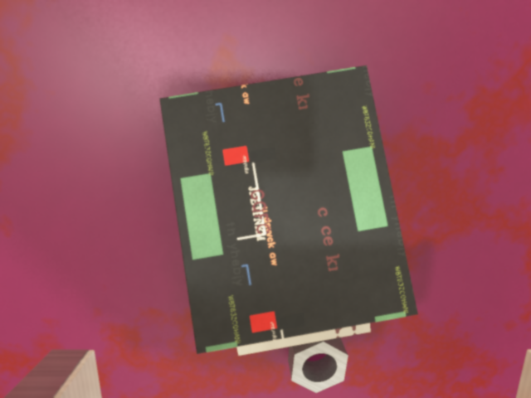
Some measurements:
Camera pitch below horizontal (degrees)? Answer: ~74 degrees
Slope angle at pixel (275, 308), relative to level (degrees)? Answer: ~21 degrees
